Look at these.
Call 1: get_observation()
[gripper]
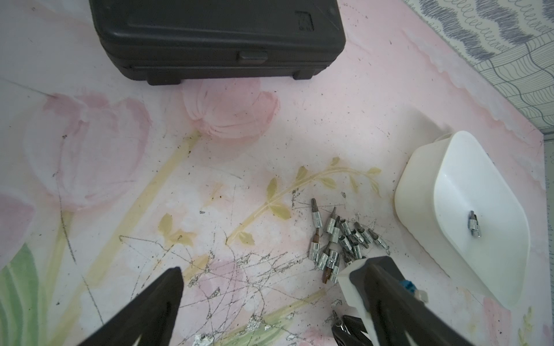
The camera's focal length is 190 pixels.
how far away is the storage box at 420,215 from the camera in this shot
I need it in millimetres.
Depth: 258 mm.
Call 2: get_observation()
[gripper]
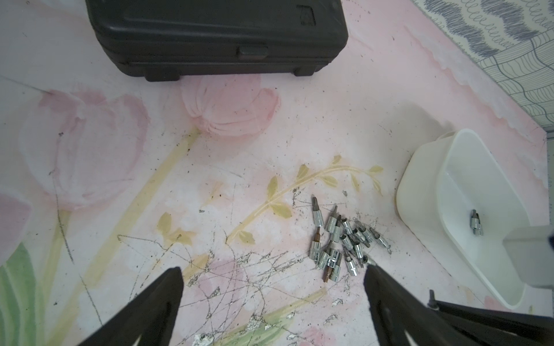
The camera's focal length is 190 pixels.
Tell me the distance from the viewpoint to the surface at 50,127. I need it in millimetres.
It's 159 mm away.
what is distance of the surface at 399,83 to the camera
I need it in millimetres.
It's roughly 336 mm from the lens.
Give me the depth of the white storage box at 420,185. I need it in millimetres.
Estimated at 264 mm.
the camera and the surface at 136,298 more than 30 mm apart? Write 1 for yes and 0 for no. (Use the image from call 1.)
1
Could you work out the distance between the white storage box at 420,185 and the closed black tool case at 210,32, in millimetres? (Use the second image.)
My estimate is 299 mm.
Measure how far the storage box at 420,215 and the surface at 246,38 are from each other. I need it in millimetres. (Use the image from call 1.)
That's roughly 288 mm.
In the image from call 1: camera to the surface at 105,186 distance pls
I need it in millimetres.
It's roughly 171 mm from the lens.
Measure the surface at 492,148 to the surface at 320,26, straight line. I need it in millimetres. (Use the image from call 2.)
Roughly 518 mm in a straight line.
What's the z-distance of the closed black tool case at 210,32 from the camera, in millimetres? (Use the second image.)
Estimated at 154 mm.
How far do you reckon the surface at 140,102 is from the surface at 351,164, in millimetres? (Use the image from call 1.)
About 264 mm, straight-line.
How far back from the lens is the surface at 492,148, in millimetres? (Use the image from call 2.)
438 mm.
